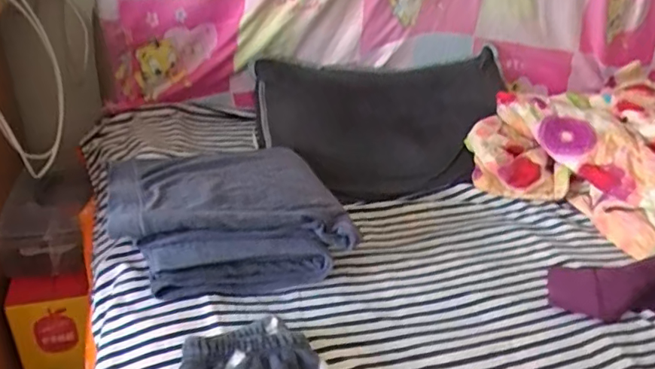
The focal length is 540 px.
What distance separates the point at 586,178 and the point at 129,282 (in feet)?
2.709

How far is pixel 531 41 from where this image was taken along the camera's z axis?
135.1 centimetres

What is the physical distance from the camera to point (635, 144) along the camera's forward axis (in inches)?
40.90

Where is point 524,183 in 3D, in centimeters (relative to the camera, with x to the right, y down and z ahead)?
(38.1, -0.2, 103.6)

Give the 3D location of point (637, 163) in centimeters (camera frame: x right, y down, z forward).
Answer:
(57.8, -4.0, 99.9)

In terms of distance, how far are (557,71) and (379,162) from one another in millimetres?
622

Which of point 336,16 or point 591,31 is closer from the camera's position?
point 336,16

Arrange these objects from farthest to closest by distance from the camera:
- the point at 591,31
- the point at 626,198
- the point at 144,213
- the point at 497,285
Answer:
1. the point at 591,31
2. the point at 626,198
3. the point at 497,285
4. the point at 144,213

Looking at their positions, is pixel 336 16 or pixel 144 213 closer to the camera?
pixel 144 213

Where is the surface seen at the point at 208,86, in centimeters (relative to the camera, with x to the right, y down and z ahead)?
(-24.9, -20.4, 111.8)

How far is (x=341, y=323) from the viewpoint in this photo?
734mm

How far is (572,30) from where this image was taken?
134.3 cm

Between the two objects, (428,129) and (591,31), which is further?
(591,31)

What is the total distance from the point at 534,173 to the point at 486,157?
0.099 m

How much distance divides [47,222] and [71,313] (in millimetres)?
163

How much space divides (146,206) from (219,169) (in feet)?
0.528

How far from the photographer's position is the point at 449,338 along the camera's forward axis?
74.2cm

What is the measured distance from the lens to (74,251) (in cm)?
92.1

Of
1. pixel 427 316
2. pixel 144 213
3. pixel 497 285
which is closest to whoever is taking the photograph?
pixel 144 213

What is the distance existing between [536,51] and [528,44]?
0.104 feet

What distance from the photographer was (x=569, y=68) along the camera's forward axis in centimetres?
139.2

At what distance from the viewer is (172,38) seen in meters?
1.052

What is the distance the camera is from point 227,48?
1.103m
